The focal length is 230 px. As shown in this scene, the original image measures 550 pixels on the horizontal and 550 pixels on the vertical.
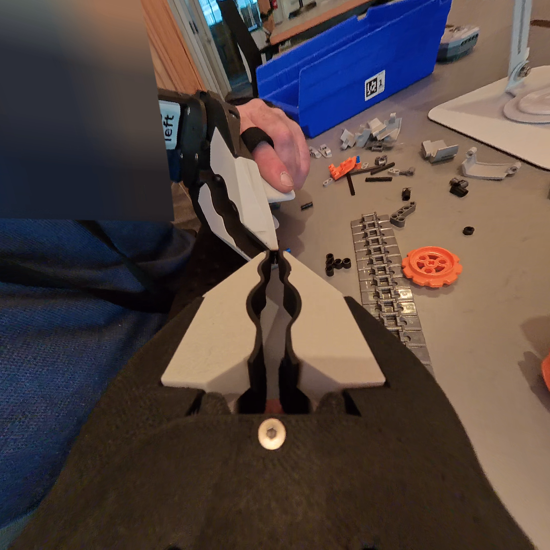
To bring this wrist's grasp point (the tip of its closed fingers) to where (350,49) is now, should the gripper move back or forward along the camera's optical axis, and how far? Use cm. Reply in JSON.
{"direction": "forward", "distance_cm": 19.8}

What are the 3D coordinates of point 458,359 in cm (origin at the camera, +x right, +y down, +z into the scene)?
(11.9, 5.5, 15.0)

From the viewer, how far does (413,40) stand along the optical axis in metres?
0.379

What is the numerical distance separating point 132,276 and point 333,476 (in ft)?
0.806

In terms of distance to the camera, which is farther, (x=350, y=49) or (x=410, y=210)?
(x=350, y=49)

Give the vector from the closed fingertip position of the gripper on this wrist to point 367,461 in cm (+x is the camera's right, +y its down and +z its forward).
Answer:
(1.8, 5.2, -10.7)

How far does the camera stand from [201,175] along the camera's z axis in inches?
7.80

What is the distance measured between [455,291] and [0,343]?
313mm

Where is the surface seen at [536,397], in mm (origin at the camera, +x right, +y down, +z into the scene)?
(145, 68, 128)

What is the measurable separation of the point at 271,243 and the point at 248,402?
0.382ft

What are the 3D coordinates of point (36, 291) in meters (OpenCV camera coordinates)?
(-0.175, 0.012, 0.169)

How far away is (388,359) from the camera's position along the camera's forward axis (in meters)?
0.070

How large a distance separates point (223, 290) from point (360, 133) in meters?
0.381

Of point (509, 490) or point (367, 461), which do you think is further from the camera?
point (509, 490)

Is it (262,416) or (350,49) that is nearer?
(262,416)

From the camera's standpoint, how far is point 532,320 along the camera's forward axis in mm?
150

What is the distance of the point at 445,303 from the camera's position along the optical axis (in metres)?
0.175

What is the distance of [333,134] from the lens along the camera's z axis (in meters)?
0.413

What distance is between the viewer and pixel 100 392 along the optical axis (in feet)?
0.605

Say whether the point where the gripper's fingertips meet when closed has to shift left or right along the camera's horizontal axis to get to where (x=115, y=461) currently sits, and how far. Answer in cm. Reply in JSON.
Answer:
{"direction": "left", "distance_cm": 3.2}

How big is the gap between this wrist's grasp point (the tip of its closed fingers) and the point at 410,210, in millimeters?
170

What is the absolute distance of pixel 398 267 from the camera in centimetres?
20.4

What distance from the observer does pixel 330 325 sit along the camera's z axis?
81 millimetres

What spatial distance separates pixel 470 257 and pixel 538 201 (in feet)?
0.280

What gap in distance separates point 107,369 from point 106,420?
0.173 m

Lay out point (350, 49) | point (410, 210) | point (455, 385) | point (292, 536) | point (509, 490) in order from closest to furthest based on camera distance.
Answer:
point (292, 536), point (509, 490), point (455, 385), point (410, 210), point (350, 49)

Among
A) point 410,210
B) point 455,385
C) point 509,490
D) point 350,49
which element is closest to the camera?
point 509,490
